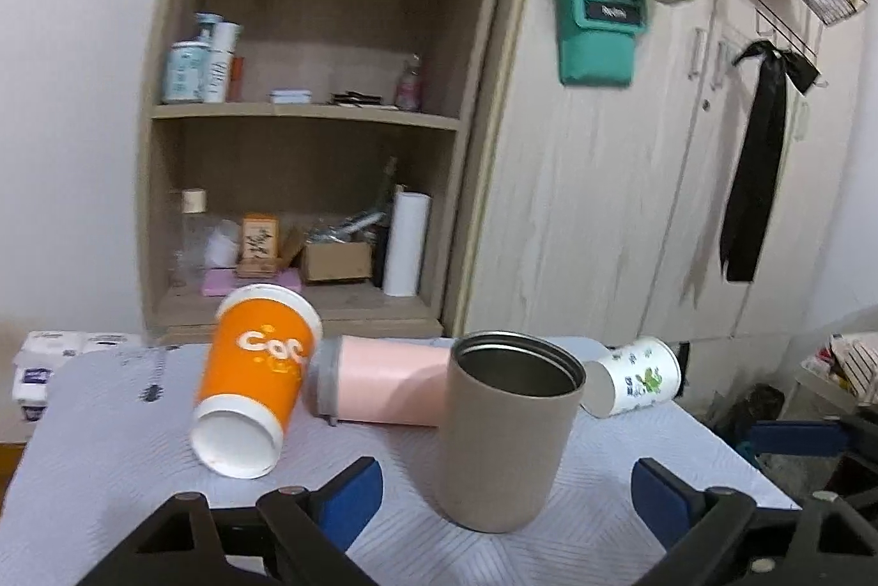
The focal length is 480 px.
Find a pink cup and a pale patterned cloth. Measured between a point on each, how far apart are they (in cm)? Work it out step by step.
Pink cup: at (386, 377), depth ≈ 33.9 cm
Pale patterned cloth: at (112, 470), depth ≈ 23.7 cm
Gap in the image plane ≈ 19.2 cm
Depth gap = 33.9 − 23.7 = 10.2 cm
Distance = √(gap in the image plane² + depth gap²) = √(19.2² + 10.2²) = 21.7 cm
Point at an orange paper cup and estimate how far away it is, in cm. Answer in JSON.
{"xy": [254, 388], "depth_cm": 27.0}
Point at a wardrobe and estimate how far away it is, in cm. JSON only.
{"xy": [624, 182], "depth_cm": 78.2}
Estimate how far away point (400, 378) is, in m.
0.343
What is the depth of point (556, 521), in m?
0.308
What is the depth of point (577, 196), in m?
0.757
